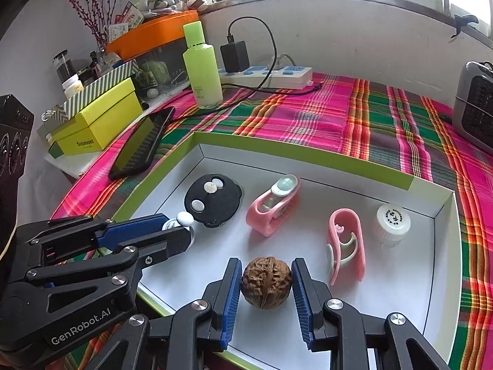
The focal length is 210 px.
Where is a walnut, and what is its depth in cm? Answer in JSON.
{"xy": [266, 282], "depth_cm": 10.7}
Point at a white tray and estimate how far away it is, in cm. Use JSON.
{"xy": [434, 201], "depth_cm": 12.4}
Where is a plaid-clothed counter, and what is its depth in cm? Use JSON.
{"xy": [386, 119], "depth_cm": 23.8}
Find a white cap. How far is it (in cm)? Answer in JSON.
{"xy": [393, 223], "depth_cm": 12.1}
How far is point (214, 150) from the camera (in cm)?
20.4
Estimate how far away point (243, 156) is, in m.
0.190
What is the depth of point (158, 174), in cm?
17.3
